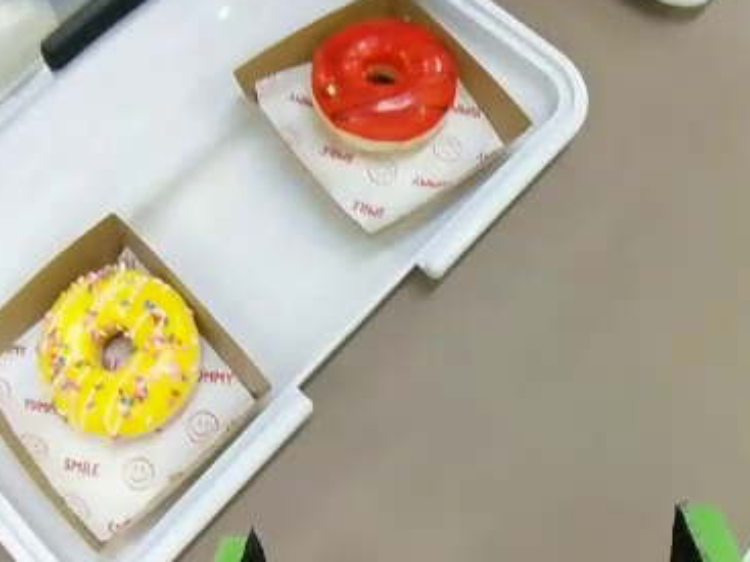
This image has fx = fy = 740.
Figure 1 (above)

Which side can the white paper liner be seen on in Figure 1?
left
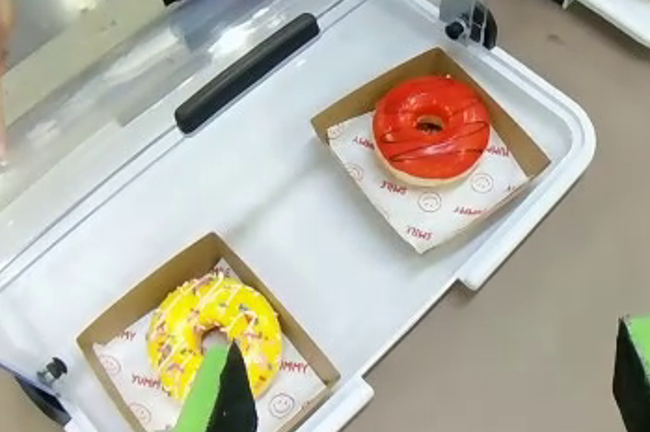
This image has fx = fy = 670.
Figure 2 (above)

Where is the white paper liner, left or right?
right
